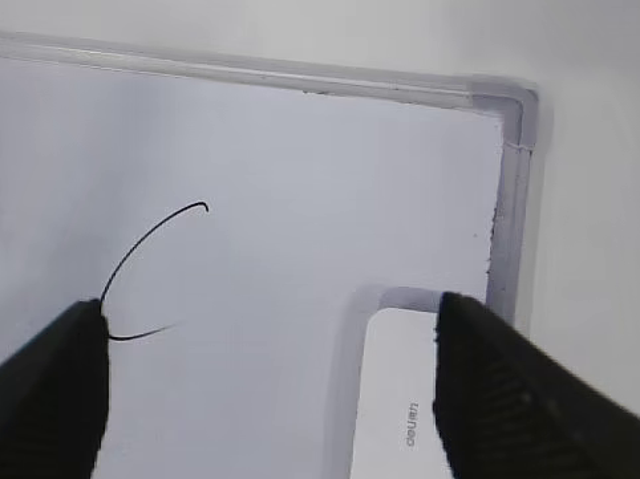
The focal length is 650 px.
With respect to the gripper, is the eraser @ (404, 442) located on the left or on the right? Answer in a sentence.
In the photo, the eraser @ (404, 442) is found to the right of the gripper.
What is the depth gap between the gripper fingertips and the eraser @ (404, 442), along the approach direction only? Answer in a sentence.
The remaining forward travel before the fingers are even with the eraser @ (404, 442) is 19.3 cm.
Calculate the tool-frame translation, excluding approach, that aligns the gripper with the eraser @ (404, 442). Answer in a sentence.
To center the eraser @ (404, 442) on the tool axis, the gripper moves 8.4 cm right and 21.6 cm down.
